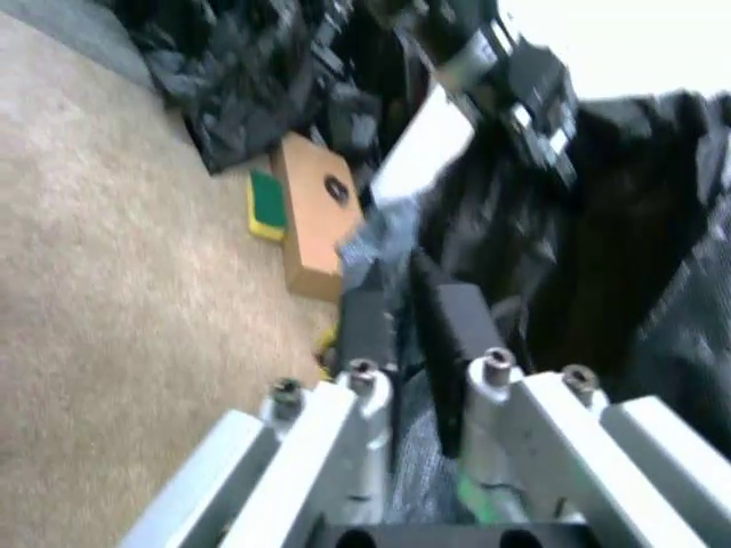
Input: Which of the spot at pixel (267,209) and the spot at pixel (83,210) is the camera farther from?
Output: When the spot at pixel (267,209) and the spot at pixel (83,210) are compared by camera distance, the farther is the spot at pixel (267,209).
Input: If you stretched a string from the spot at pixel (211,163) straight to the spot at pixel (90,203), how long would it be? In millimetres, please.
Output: The real-world distance between the spot at pixel (211,163) and the spot at pixel (90,203) is approximately 210 mm.
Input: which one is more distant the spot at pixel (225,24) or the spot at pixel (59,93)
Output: Seen from the camera, of the spot at pixel (225,24) and the spot at pixel (59,93) the further one is the spot at pixel (225,24).
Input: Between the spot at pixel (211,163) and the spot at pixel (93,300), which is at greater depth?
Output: From the camera's viewpoint, the farther of the spot at pixel (211,163) and the spot at pixel (93,300) is the spot at pixel (211,163).
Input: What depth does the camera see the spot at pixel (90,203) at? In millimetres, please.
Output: As far as I can tell, the spot at pixel (90,203) is 503 mm from the camera.
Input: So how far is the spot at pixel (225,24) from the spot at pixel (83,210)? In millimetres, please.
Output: The estimated distance from the spot at pixel (83,210) to the spot at pixel (225,24) is 352 mm.
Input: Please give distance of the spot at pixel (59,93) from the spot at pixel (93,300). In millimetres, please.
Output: The distance of the spot at pixel (59,93) from the spot at pixel (93,300) is about 280 mm.
